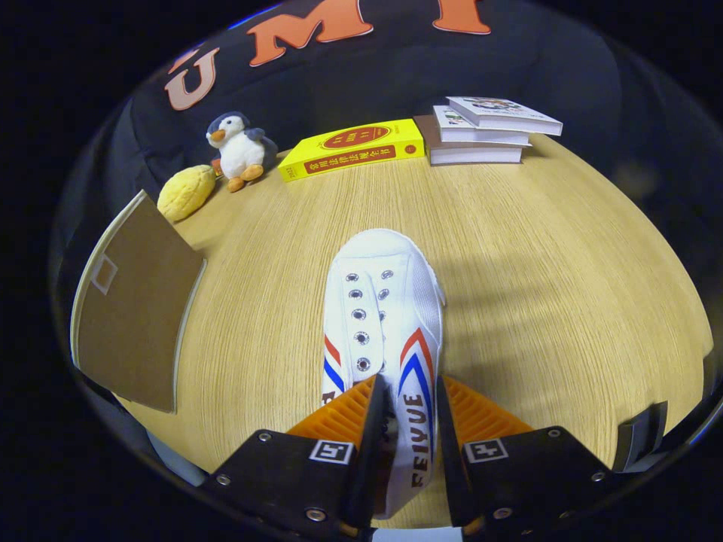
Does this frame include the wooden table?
yes

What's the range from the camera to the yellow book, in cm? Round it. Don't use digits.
thirty-seven centimetres

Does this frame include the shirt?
no

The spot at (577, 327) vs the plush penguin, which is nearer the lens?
the spot at (577, 327)

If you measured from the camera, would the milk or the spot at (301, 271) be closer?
can't see any milk

